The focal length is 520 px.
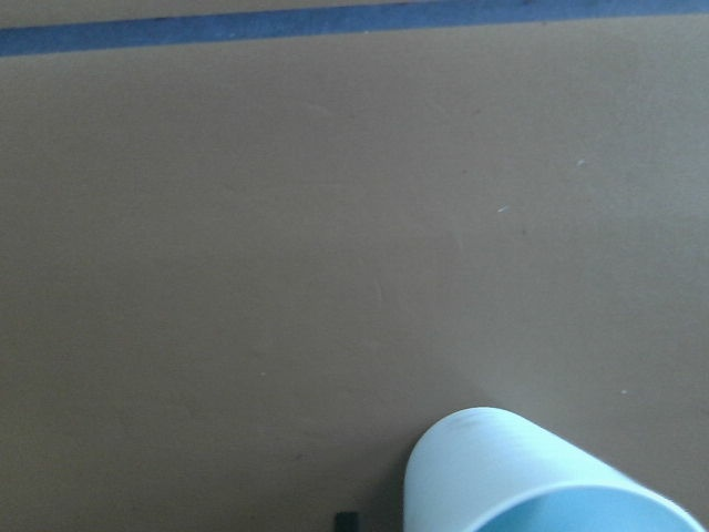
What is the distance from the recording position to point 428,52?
7.46 inches

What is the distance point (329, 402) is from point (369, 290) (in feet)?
0.148

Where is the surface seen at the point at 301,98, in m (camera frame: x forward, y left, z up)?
(0.189, 0.019, 0.063)

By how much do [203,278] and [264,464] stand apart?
7.4 centimetres

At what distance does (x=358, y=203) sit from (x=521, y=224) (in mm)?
62

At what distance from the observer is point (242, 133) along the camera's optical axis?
189 mm

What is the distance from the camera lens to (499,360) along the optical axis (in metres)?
0.197

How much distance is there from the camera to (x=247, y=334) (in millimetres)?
192

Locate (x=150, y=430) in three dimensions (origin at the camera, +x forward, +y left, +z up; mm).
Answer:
(193, 77, -60)

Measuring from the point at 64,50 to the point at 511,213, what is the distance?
173 millimetres

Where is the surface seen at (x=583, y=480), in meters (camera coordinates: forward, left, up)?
(0.129, -0.057, -0.053)

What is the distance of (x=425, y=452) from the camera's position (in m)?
0.178

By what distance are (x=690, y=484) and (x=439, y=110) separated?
0.578 ft

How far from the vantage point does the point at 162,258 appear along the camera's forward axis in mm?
190

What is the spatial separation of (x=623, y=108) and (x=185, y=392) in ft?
0.642

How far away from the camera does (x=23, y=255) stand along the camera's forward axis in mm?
188

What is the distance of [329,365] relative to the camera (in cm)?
19.4

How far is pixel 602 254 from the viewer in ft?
0.642
